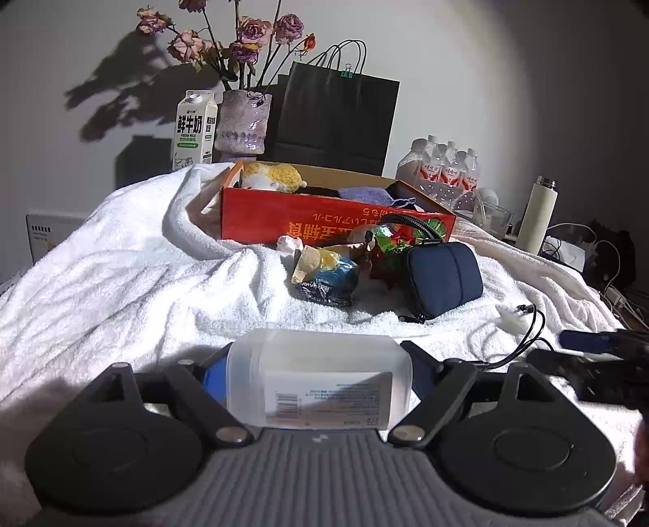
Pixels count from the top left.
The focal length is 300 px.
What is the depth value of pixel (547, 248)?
0.61 metres
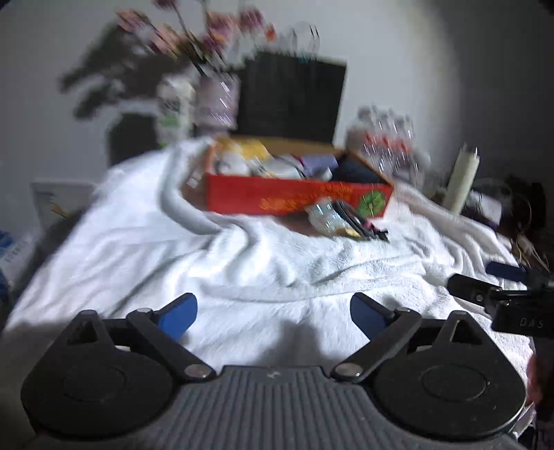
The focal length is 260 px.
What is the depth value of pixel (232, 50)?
0.53 metres
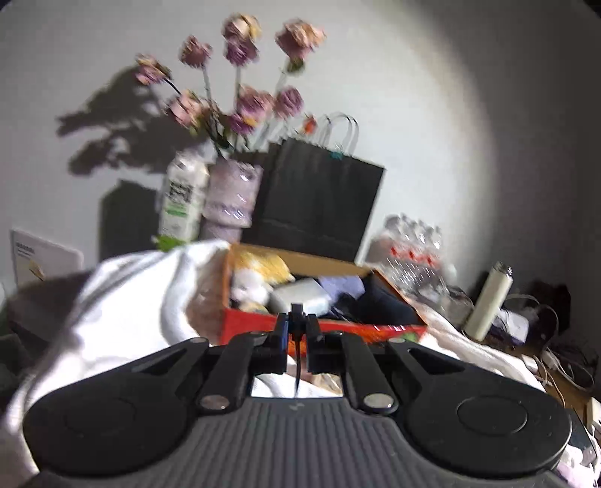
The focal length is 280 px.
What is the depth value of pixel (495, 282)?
0.58 metres
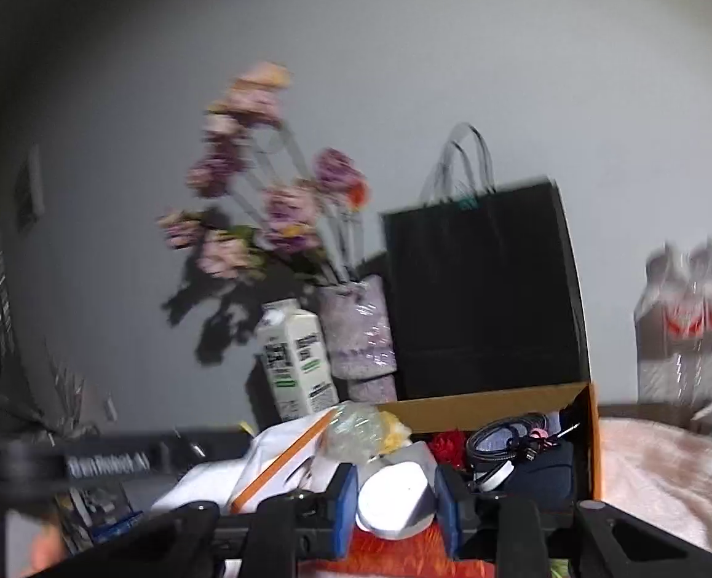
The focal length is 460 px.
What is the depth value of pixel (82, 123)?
1.30 metres
